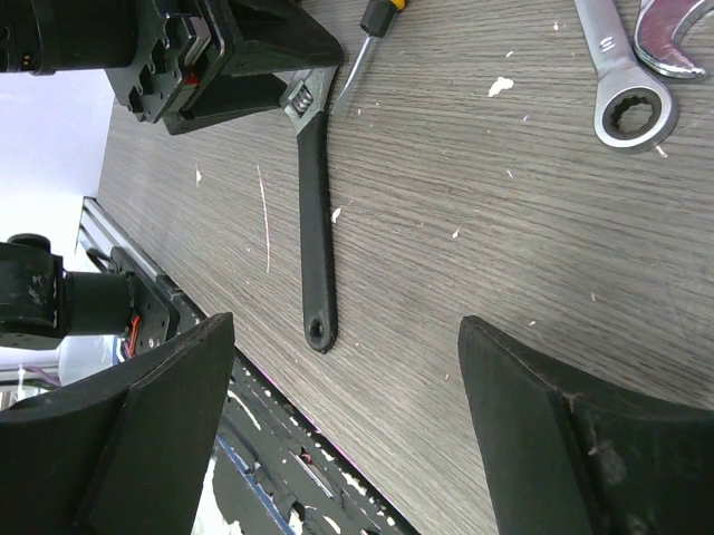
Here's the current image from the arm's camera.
Robot, how far forward along the approach axis is the black-handled adjustable wrench seen at (304, 100) from your fingertips? Report lengths in mm. approx. 164 millimeters
With a tolerance of 50 millimeters, is the gripper pointed at the black-handled adjustable wrench seen at (304, 100)? Yes or no? yes
